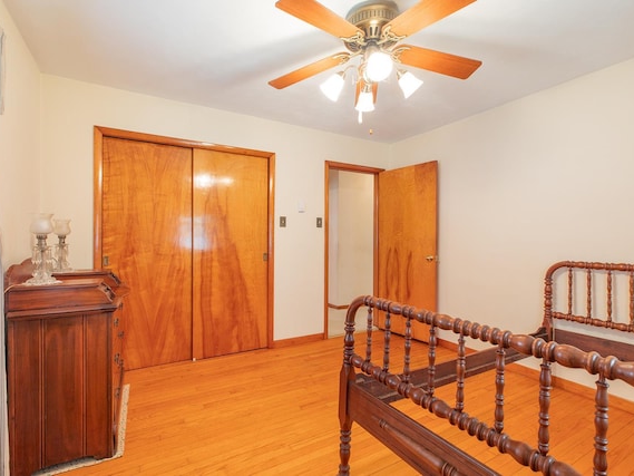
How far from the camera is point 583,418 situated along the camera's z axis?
2.13 m

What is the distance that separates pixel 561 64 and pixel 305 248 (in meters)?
2.53

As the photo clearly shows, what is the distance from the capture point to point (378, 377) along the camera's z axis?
53.7 inches

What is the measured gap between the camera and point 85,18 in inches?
69.8

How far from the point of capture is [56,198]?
2431 mm

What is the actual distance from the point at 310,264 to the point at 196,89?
1977 mm

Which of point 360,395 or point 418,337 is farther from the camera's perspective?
point 418,337

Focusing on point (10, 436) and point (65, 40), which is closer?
point (10, 436)

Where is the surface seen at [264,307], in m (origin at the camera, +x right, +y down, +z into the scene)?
(-0.53, 0.70, 3.33)

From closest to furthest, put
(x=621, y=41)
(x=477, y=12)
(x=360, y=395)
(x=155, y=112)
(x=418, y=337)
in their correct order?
(x=360, y=395)
(x=477, y=12)
(x=621, y=41)
(x=155, y=112)
(x=418, y=337)

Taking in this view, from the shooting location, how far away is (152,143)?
280cm

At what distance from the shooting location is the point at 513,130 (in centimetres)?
288

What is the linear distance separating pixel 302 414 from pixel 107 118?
267 centimetres

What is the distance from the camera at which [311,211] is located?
3578 millimetres

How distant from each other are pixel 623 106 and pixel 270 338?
3341mm

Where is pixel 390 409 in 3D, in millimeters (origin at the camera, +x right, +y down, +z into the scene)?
(285, 667, 1288)

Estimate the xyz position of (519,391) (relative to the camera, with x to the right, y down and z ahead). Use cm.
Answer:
(151, 115, 250)

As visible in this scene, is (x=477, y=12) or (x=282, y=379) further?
(x=282, y=379)

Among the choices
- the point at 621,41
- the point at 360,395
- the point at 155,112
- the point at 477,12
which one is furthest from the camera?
the point at 155,112

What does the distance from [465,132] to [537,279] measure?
1.51 m

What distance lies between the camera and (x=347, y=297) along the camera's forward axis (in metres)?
5.32

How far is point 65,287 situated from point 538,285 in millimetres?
3219

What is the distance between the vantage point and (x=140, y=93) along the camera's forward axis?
8.86 ft
